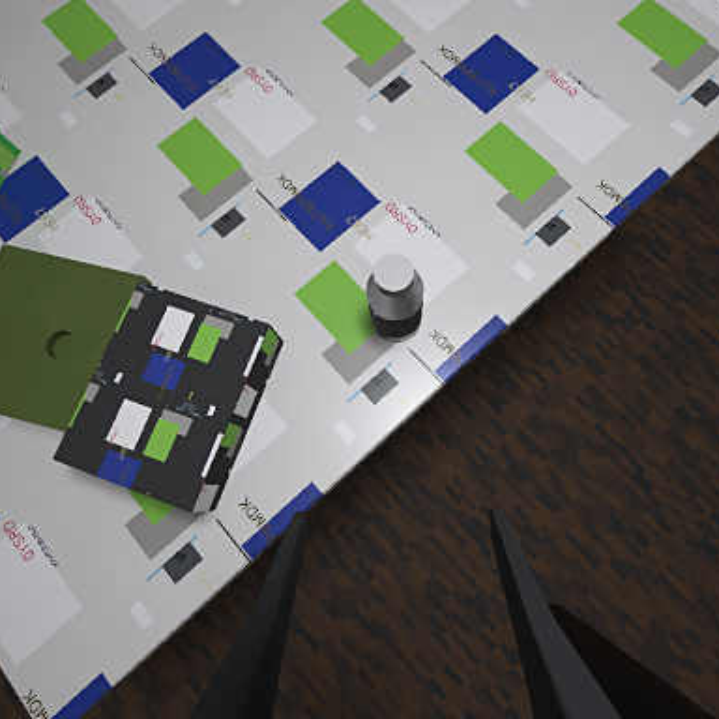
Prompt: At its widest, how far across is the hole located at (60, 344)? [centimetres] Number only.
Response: 3

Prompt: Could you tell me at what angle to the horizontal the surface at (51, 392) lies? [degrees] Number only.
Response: 0

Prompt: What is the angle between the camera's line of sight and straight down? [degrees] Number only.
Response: 15

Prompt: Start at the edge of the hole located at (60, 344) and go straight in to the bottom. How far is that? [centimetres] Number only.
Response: 1

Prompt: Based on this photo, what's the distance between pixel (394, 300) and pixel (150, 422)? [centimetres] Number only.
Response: 22

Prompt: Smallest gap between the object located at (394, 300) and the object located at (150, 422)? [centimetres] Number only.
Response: 8

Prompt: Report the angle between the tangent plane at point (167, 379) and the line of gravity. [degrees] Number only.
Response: 90

